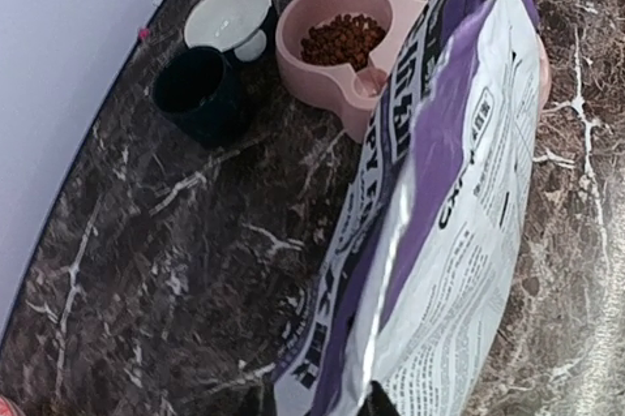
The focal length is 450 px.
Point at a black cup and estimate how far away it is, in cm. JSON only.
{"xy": [209, 119], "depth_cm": 44.5}
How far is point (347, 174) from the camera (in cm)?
43.9
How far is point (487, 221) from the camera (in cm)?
16.2
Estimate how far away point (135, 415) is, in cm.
39.8
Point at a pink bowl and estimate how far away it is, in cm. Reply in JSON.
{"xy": [343, 90], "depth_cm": 41.9}
